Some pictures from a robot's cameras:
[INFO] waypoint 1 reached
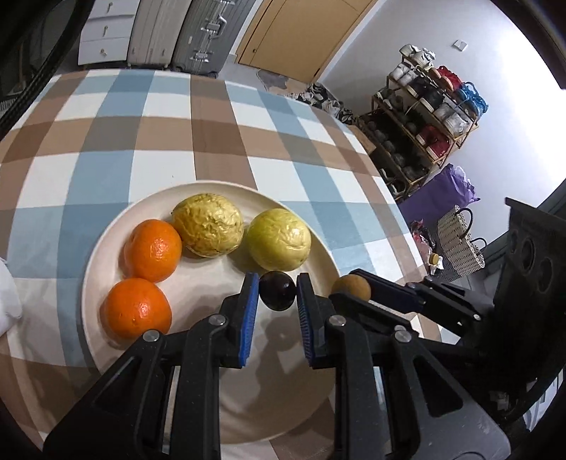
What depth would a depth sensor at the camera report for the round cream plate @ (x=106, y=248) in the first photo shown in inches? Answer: 4.9 in.
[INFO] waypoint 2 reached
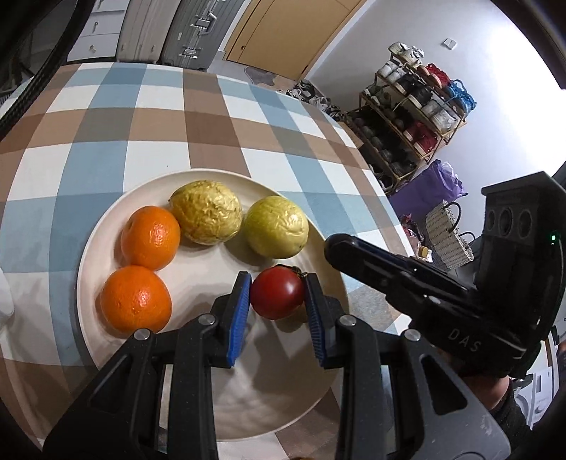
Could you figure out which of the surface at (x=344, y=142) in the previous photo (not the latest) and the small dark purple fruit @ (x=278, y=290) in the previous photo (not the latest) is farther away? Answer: The surface at (x=344, y=142) in the previous photo (not the latest).
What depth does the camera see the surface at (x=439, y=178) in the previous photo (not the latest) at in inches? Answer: 47.5 in.
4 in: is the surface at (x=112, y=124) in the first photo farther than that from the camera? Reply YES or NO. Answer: YES.
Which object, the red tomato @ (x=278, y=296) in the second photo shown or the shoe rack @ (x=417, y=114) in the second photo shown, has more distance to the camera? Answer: The shoe rack.
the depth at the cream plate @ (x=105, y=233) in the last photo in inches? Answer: 4.8 in.
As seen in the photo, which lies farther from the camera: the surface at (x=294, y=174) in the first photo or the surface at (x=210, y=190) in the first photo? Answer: The surface at (x=294, y=174) in the first photo.
